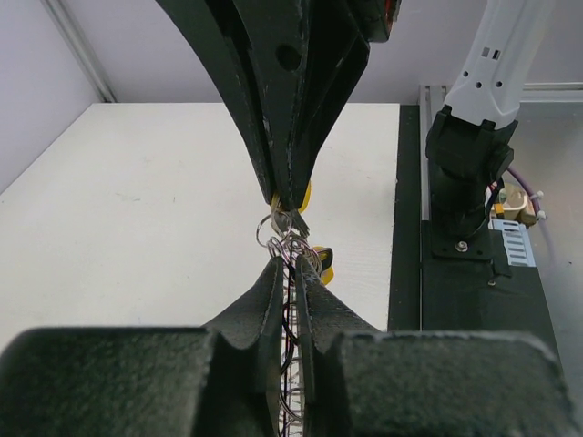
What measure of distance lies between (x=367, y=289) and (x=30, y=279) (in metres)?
0.47

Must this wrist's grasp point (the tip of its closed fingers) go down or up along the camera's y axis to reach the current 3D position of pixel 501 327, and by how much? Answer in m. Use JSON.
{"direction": "down", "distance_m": 0.093}

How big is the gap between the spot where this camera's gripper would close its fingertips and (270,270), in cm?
2.3

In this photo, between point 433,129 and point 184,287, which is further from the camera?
point 184,287

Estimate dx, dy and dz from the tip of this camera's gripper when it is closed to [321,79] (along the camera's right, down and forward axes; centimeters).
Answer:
(1.2, -7.3, -1.1)

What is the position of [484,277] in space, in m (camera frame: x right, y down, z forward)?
(0.224, 0.062, 0.417)

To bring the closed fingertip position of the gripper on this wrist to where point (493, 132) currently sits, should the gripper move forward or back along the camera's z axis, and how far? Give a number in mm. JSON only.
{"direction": "forward", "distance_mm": 210}

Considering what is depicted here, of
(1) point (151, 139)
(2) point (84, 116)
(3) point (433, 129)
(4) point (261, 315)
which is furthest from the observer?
(2) point (84, 116)

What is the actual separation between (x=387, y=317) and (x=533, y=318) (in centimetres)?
15.2

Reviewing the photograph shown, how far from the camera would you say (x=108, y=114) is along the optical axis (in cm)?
79.1

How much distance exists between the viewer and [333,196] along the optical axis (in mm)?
541

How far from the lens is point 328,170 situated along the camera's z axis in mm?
579

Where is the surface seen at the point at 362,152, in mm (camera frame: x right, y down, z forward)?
(115, -120, 598)

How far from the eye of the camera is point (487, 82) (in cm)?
34.4

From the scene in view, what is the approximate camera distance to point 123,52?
77.8cm

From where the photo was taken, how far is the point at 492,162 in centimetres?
38.3

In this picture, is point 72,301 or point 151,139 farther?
point 151,139

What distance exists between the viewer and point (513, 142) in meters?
0.56

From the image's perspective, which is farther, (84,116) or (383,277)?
(84,116)

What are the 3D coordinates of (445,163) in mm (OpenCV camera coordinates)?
(175, -70, 410)

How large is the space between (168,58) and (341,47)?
2.467 feet

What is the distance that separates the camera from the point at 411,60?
2.189 ft

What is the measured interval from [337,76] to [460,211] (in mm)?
370

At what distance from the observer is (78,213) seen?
588 mm

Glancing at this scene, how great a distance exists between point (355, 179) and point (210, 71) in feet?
1.46

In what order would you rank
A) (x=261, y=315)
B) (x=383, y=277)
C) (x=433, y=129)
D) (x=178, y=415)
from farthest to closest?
(x=383, y=277) → (x=433, y=129) → (x=261, y=315) → (x=178, y=415)

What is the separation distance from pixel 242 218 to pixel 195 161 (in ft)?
0.59
